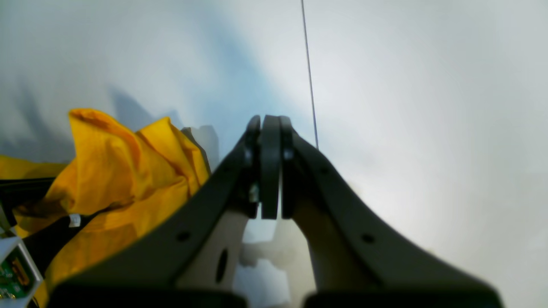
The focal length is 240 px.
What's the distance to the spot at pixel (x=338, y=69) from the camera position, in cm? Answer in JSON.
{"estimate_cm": 19.2}
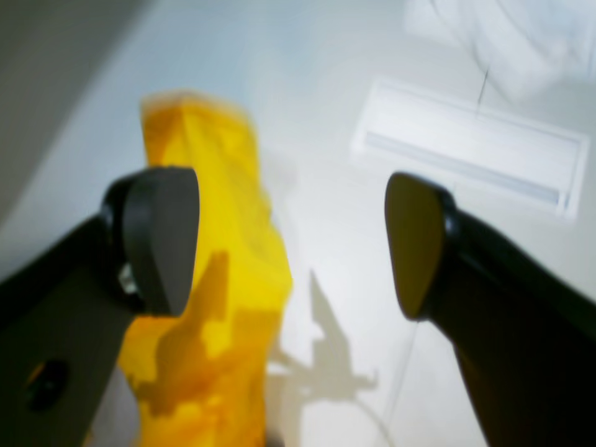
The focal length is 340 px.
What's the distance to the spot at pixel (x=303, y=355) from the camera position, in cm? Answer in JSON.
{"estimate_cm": 31.7}
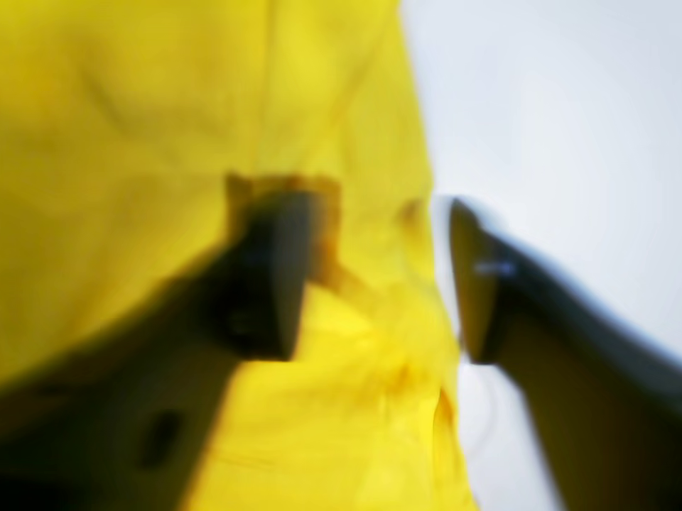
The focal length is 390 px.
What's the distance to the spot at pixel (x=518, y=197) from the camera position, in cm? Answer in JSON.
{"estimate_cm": 15.5}
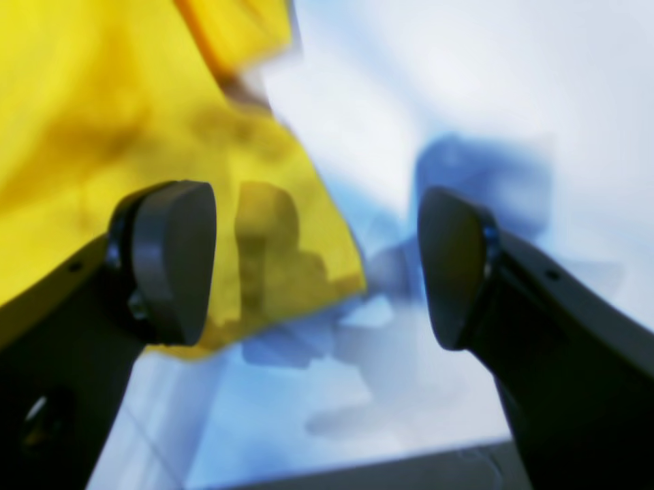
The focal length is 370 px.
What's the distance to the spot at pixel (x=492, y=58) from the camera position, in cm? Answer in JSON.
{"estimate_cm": 11.3}
